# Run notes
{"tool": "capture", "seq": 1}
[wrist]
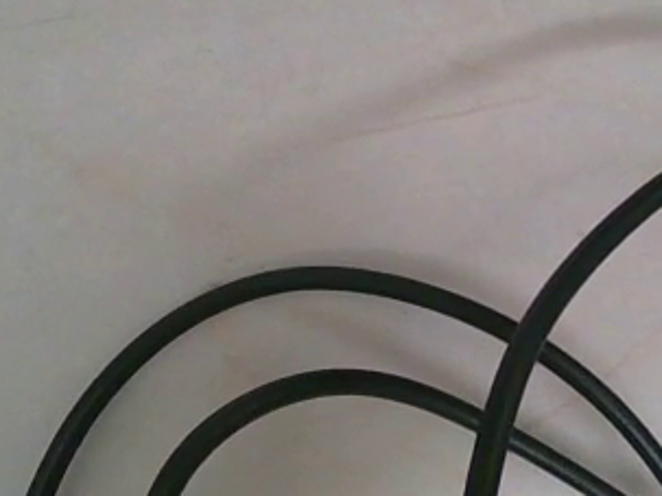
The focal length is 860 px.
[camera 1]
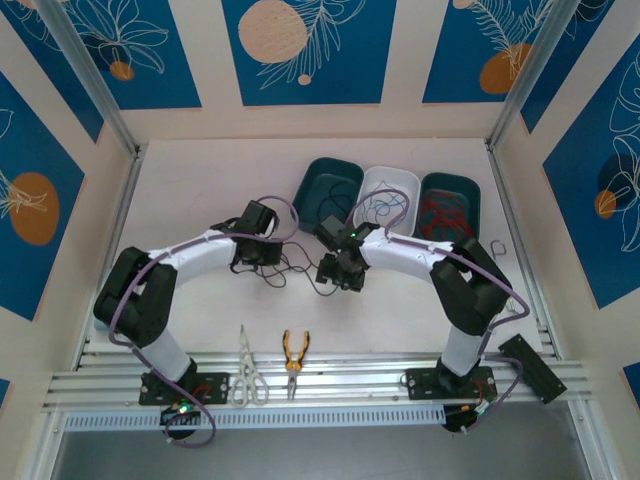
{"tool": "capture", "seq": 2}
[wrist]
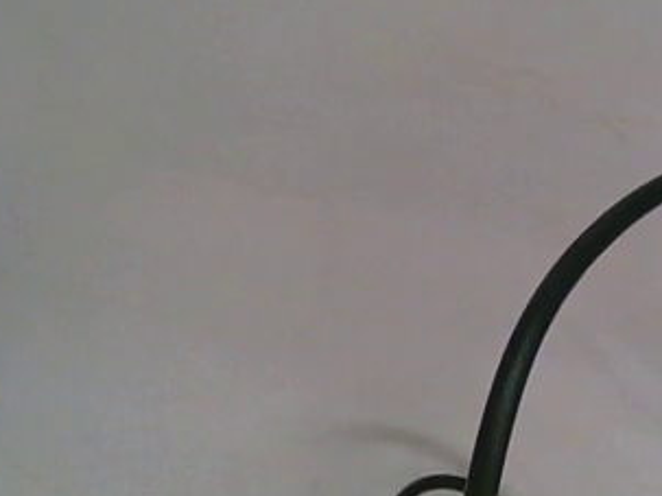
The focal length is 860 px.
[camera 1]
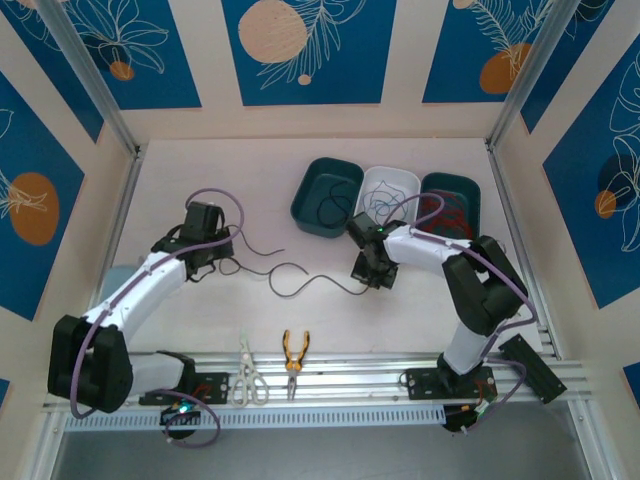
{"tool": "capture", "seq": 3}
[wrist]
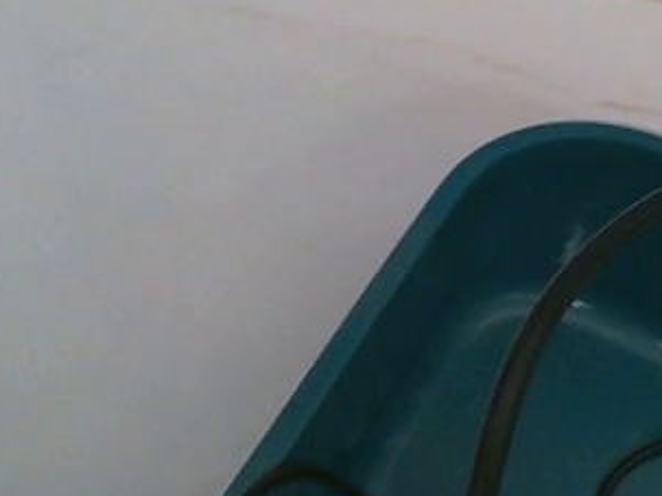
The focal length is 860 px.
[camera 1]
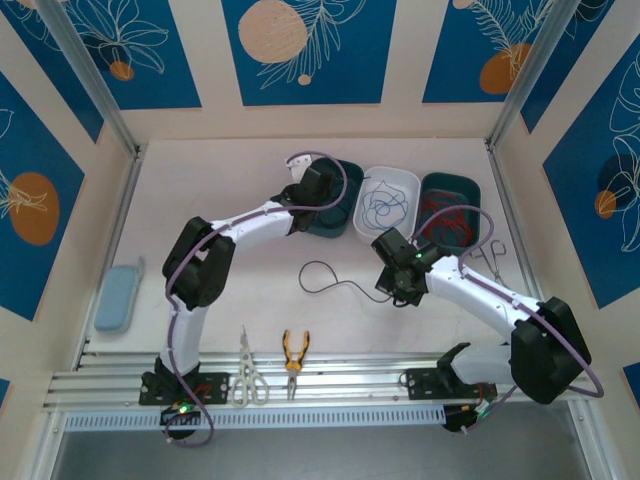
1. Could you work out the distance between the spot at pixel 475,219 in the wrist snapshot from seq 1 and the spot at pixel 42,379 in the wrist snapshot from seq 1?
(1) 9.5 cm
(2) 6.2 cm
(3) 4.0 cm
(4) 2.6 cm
2
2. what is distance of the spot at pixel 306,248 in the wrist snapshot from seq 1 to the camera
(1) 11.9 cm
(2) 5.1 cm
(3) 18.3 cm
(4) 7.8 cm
1
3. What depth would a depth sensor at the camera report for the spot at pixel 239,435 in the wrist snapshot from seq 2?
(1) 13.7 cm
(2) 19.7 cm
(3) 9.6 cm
2
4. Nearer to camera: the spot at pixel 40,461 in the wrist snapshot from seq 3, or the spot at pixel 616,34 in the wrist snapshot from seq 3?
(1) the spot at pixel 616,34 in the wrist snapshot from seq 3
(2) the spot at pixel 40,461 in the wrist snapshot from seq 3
2
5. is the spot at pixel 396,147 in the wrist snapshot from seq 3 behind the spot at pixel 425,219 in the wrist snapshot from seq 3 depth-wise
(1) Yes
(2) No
1
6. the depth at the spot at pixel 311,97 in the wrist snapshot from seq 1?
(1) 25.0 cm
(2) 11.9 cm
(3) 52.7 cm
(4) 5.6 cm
2
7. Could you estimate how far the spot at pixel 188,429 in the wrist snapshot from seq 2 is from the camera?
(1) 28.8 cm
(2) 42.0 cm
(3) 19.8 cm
3
